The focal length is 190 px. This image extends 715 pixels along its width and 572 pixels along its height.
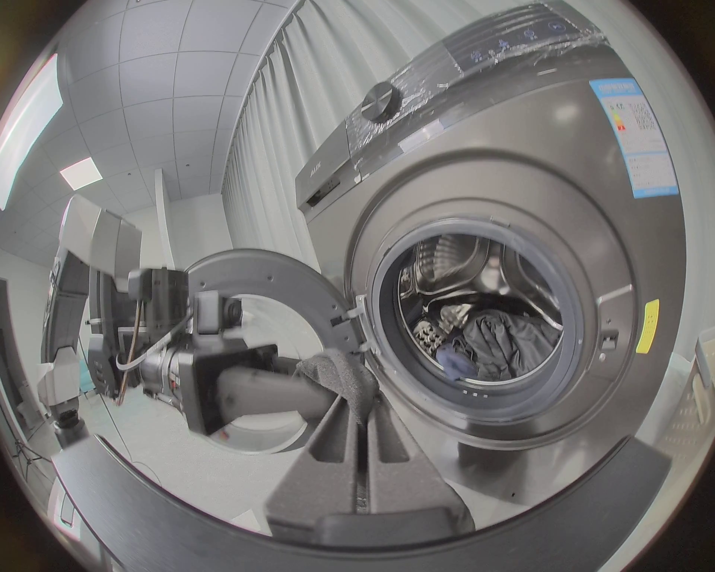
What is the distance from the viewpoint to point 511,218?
0.163m

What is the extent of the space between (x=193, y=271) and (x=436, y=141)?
1.398 ft

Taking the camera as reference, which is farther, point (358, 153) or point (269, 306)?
point (269, 306)

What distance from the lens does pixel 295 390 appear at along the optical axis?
0.367 ft

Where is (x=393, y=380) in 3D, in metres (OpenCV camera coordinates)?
(0.078, 0.211, 0.399)

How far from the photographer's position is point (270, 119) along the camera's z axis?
1.355m

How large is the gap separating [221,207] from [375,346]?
186.37 inches

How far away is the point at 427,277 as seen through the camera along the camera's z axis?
0.598m

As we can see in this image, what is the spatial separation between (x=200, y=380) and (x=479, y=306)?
0.553 metres

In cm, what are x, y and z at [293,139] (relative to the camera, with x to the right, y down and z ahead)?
(-47.1, -106.6, 117.3)

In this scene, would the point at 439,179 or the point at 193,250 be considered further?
the point at 193,250

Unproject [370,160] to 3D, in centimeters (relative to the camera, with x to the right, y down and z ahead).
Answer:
(1.8, -18.2, 25.2)

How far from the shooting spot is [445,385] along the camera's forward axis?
1.123ft

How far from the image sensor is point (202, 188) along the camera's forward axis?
3.123 meters

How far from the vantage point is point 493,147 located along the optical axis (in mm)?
143

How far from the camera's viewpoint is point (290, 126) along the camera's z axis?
3.792 ft

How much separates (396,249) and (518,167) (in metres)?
0.188

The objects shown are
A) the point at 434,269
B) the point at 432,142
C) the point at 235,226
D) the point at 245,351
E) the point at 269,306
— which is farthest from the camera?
the point at 235,226

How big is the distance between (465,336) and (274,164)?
1.869 meters

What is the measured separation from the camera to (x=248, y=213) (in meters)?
2.321

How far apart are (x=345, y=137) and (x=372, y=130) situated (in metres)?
0.068

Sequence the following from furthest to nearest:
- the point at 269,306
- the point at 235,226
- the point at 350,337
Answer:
1. the point at 235,226
2. the point at 350,337
3. the point at 269,306

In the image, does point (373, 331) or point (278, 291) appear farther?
point (373, 331)
